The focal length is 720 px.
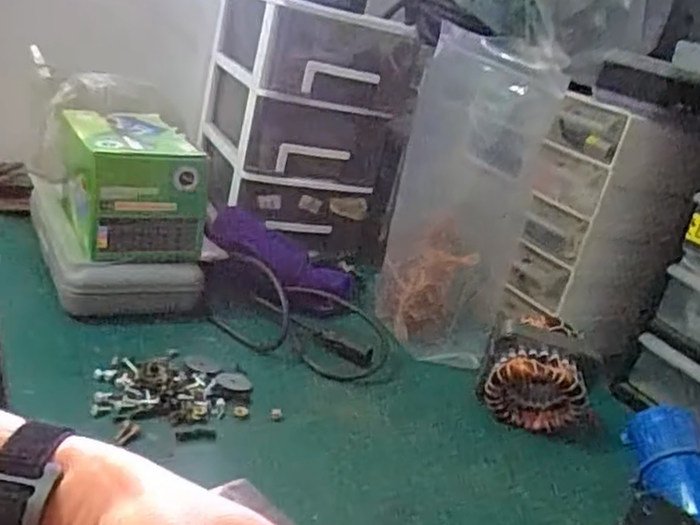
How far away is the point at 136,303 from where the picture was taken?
2.121 feet

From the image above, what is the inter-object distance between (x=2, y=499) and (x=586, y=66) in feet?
2.332

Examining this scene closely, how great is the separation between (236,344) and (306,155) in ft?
0.885

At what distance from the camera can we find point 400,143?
865 millimetres

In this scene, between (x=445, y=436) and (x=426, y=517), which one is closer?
(x=426, y=517)

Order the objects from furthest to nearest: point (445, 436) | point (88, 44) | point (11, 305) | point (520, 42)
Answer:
point (88, 44)
point (11, 305)
point (520, 42)
point (445, 436)

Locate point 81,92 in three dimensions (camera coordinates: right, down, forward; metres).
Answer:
(-0.294, -0.187, 0.786)

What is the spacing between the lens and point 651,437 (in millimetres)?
560

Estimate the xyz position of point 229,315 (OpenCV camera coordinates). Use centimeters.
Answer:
(-11.4, 5.0, 68.0)

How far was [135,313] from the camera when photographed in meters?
0.657

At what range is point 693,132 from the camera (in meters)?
0.701

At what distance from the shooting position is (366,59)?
774 millimetres

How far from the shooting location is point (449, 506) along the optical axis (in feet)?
1.693

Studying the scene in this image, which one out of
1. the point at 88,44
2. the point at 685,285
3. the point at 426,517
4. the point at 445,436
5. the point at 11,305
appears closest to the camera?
the point at 426,517

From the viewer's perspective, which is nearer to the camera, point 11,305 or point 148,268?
point 148,268

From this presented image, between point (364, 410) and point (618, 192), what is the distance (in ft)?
1.144

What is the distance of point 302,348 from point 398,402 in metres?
0.101

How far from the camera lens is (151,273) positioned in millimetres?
649

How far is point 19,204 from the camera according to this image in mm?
796

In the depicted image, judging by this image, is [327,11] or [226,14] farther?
[226,14]

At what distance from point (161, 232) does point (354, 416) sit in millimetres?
240

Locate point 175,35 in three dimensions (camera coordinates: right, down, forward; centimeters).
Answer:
(-23.1, -30.1, 95.0)

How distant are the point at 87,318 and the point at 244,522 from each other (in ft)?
1.336
